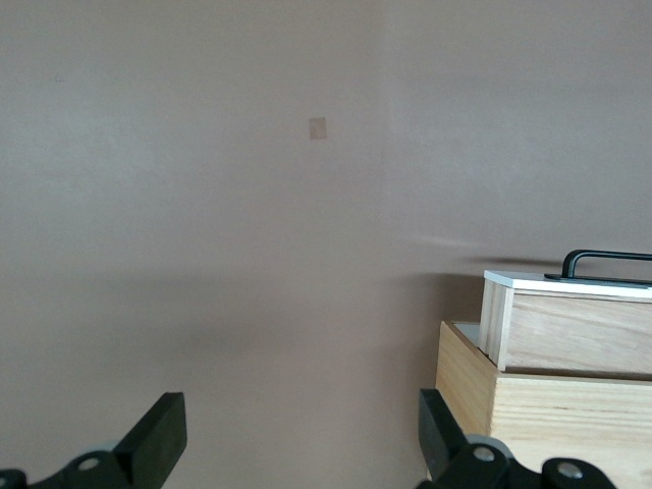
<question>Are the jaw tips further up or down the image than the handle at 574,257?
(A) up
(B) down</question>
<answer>B</answer>
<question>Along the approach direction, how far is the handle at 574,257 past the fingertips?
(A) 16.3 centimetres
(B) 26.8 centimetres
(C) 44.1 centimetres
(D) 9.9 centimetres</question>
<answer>B</answer>
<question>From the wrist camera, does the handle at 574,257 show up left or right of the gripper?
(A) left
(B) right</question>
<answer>B</answer>
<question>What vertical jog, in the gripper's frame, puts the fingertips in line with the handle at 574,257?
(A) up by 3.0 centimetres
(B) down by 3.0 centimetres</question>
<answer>A</answer>
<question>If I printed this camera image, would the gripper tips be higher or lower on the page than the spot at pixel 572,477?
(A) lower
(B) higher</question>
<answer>B</answer>
